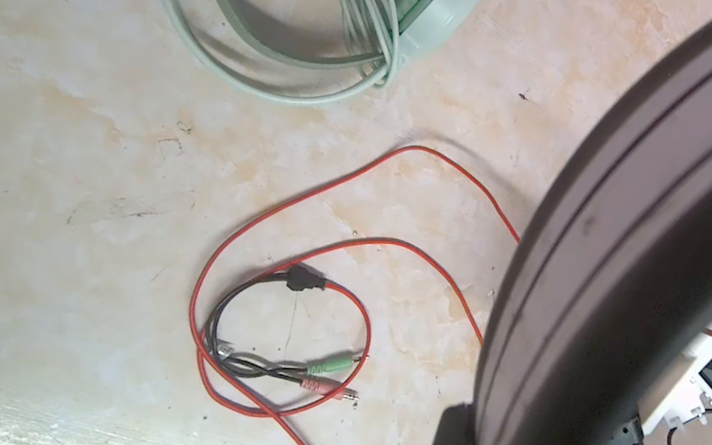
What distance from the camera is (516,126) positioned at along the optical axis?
1.608ft

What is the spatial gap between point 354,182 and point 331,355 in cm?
12.6

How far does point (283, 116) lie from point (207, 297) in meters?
0.13

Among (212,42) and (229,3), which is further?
(212,42)

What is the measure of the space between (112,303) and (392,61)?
230 millimetres

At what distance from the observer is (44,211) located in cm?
37.5

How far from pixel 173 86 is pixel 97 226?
9.5 centimetres

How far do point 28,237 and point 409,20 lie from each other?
26.4cm

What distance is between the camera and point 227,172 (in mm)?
407

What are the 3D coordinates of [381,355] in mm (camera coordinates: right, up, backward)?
(26, -99, -458)

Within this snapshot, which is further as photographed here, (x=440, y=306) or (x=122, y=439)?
(x=440, y=306)

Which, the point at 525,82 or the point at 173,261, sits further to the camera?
the point at 525,82

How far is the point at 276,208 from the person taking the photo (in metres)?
0.42

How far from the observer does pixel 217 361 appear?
1.353 ft

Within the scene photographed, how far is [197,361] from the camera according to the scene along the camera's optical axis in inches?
16.14

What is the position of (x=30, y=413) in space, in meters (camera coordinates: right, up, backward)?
(-0.181, -0.099, -0.384)

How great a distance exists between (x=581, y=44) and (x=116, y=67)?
1.382 feet

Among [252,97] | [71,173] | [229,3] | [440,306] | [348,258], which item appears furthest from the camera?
[440,306]

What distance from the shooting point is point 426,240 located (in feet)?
1.52

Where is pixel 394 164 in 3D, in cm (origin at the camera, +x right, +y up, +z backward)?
(3.5, 4.7, -44.9)

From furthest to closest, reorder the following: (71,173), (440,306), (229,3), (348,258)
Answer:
(440,306) → (348,258) → (71,173) → (229,3)

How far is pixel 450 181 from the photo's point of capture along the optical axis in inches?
18.43

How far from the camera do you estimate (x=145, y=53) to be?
0.38 metres
